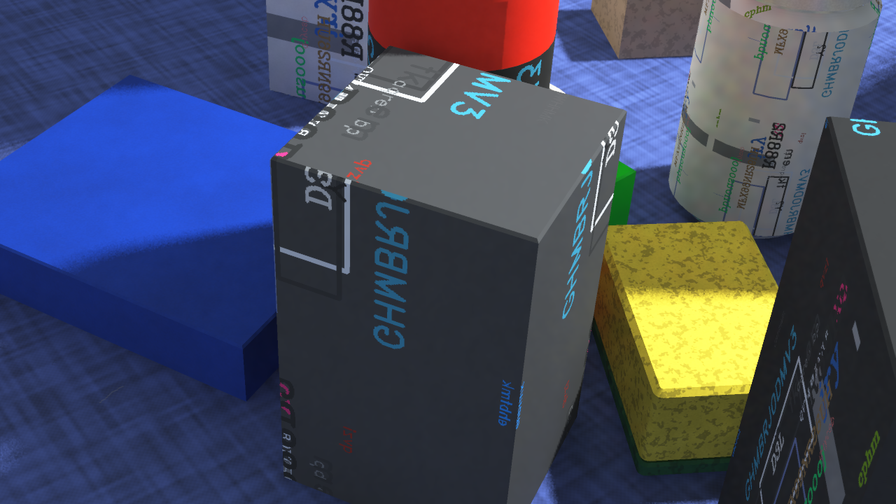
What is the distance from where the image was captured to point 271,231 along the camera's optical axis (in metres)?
0.456

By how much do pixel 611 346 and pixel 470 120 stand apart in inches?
4.93

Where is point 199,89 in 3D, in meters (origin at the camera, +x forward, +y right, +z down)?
(0.579, -0.115, -0.075)

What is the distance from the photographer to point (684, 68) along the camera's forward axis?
618 mm

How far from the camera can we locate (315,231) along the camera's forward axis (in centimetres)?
32.9

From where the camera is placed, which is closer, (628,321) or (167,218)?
(628,321)

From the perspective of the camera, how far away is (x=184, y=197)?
18.48 inches

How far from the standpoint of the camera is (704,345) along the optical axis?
0.400 m

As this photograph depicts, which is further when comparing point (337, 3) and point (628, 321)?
point (337, 3)

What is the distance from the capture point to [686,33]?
0.619m

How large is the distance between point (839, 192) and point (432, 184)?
9.8 centimetres

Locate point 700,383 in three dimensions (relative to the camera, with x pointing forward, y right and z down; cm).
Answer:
(38.6, 7.8, 4.1)

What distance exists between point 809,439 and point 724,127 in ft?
0.707

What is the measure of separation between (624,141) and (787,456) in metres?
0.277

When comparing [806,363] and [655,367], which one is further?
[655,367]

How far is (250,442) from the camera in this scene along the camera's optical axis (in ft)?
1.341

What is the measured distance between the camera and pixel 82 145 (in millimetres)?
493
